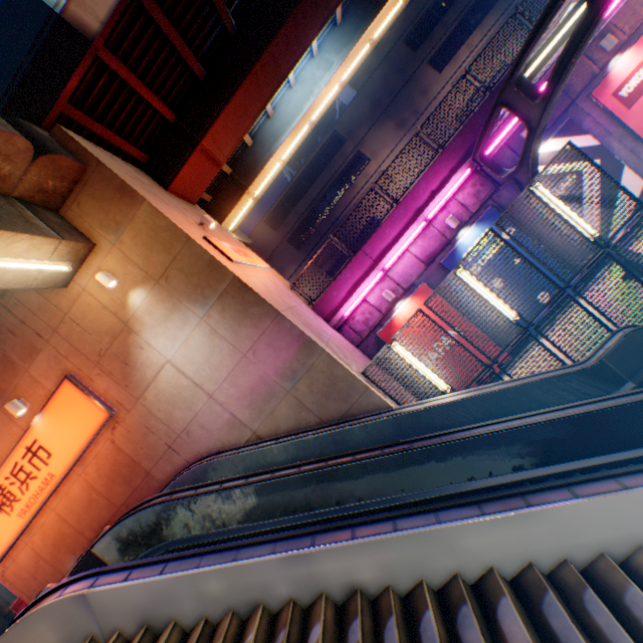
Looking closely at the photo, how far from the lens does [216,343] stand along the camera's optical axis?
8.56 m

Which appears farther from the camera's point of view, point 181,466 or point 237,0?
point 237,0

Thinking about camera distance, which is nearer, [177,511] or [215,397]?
[177,511]

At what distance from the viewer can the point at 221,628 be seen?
4.16 meters

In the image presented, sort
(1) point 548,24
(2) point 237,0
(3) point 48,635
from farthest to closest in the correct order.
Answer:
(2) point 237,0
(1) point 548,24
(3) point 48,635

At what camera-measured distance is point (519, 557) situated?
3928 millimetres

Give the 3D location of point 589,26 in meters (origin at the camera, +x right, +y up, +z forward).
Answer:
(4.43, 4.88, 5.32)

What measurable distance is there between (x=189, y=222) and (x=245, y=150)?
9.02m

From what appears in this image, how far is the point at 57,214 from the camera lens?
838cm

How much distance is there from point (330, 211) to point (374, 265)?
22083 millimetres

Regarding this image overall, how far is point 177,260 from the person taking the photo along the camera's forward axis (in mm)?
8398

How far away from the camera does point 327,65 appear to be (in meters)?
15.8

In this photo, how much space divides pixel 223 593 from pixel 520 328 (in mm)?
8124

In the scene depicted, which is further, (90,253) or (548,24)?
(90,253)

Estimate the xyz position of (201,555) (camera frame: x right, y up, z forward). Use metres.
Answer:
(-1.74, -3.39, 4.66)

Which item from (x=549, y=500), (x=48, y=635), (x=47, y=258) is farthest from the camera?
(x=47, y=258)

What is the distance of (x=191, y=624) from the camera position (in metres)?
4.43

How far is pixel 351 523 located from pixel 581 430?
4.38 meters

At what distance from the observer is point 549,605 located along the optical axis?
3449 millimetres

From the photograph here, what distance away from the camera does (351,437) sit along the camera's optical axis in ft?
26.3

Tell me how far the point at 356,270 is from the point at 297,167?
5070 centimetres

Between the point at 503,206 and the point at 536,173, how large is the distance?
226 cm

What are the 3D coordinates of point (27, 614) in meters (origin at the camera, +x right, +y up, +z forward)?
(-4.26, -4.25, 4.66)
